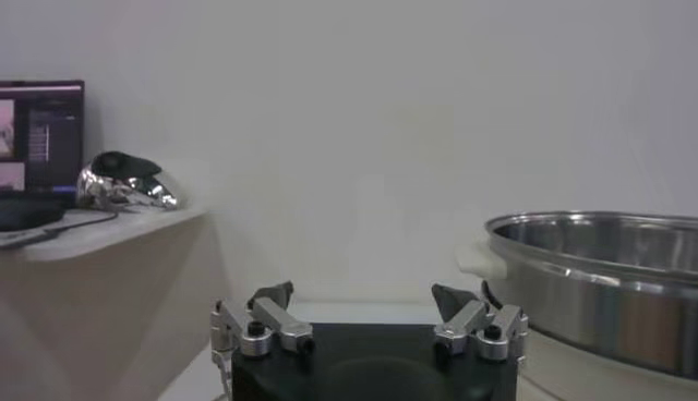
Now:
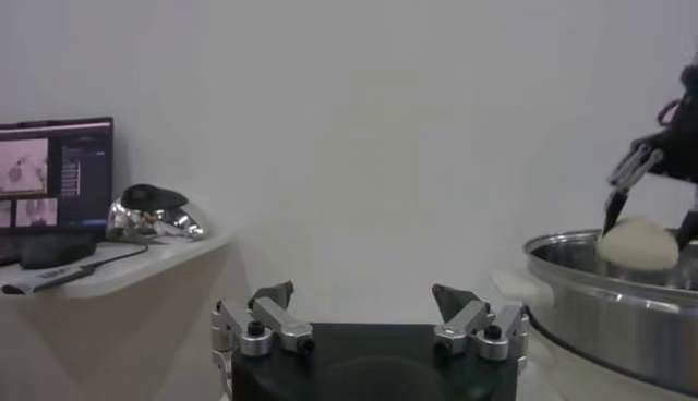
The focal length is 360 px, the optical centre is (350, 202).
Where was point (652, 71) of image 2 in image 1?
[628, 59]
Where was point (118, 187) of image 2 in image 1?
[89, 154]
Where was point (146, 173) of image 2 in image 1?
[120, 140]
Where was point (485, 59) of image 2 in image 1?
[467, 38]
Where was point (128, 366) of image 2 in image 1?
[100, 334]
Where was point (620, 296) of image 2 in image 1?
[568, 271]
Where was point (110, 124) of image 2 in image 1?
[81, 88]
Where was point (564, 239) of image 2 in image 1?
[526, 219]
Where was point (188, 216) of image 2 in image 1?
[162, 186]
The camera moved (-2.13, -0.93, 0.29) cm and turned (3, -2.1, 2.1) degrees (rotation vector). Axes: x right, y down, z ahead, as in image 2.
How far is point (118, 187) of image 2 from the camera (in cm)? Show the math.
Match in image 1: (89, 154)
Lens distortion: small
Corrected for the turn = (89, 154) rotated by (-3, 2.1, -2.1) degrees = (109, 183)
Disparity in x = 109 − 118 = -9 px, too small to triangulate
Estimated depth ≈ 79.8 cm
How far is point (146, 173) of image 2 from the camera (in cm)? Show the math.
Match in image 1: (120, 140)
Lens distortion: small
Corrected for the turn = (120, 140) rotated by (-3, 2.1, -2.1) degrees = (138, 168)
Disparity in x = 138 − 146 = -8 px, too small to triangulate
Estimated depth ≈ 78.4 cm
